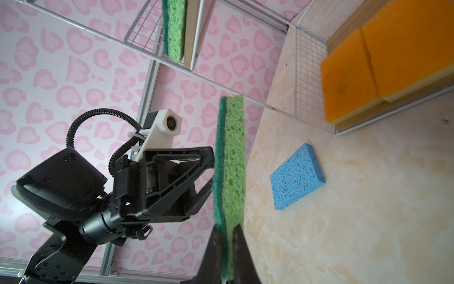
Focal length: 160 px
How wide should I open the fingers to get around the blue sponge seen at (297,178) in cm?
Maybe 7.5cm.

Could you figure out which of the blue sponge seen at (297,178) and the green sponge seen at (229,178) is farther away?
The blue sponge is deeper.

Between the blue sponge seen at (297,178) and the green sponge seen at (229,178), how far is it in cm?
Roughly 23.8cm.

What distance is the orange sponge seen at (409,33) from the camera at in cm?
I'd say 16.5cm.

